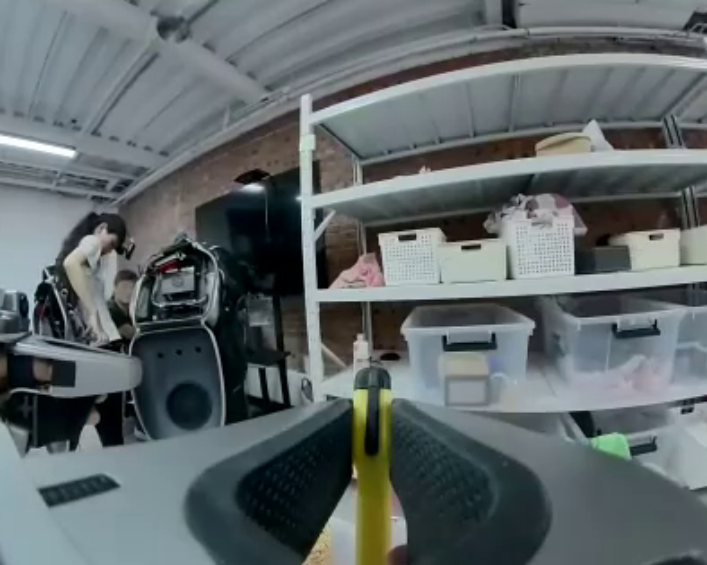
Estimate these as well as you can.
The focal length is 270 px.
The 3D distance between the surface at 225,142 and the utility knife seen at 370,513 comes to 312.5cm.
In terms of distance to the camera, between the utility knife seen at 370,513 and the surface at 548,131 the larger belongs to the surface at 548,131.
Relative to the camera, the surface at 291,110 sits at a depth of 206.2cm.
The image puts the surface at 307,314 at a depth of 119.6cm.
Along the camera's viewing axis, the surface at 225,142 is 248.3cm out.
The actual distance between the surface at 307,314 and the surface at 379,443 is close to 112.1cm.
